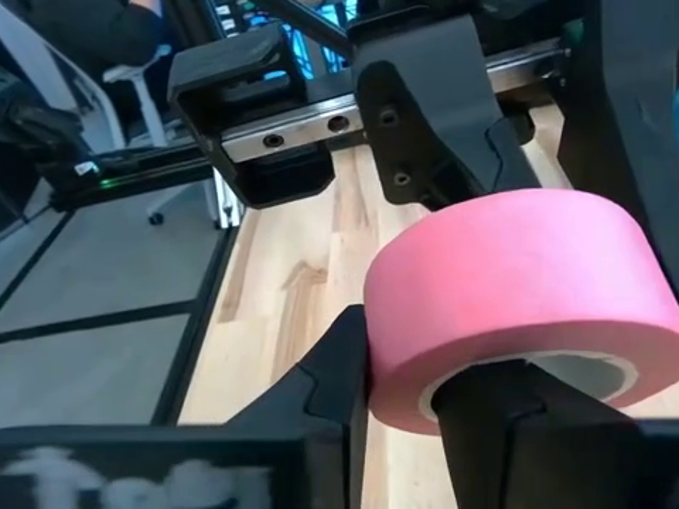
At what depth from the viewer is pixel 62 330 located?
6.380ft

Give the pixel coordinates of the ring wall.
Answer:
(399,403)

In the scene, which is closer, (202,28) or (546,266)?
(546,266)

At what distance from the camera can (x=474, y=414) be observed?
0.250 ft

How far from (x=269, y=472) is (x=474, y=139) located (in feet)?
0.29

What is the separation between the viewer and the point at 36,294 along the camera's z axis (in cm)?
221.0

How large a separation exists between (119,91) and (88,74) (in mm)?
143

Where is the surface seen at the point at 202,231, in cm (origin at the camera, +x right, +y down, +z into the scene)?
(-64.9, -11.2, 224.0)

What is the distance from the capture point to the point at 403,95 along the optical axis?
0.368 ft

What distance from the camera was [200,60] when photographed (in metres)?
0.13

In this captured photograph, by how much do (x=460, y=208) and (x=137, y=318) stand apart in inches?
78.49

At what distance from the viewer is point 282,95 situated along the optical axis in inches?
5.59

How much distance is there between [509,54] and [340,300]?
250 mm

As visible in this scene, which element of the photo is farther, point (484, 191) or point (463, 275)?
point (484, 191)

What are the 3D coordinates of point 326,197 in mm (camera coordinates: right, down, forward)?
(-13, -58, 471)

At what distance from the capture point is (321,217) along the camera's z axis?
447 mm

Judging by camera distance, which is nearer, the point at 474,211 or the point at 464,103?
the point at 474,211

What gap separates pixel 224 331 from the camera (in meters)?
0.37
